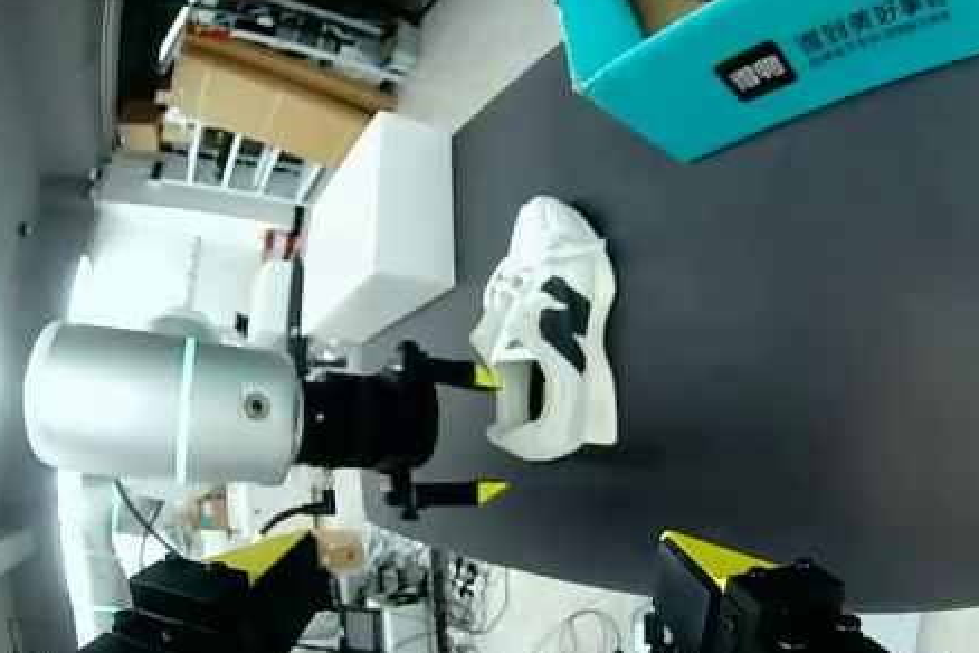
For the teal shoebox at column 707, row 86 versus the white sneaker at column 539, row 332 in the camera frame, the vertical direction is up.
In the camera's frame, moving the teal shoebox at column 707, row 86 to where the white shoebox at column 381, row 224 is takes 32.7 centimetres left, 0.6 centimetres down and 36.4 centimetres forward.
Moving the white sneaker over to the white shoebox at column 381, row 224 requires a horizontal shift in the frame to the left.
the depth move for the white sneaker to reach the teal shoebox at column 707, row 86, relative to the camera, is closer
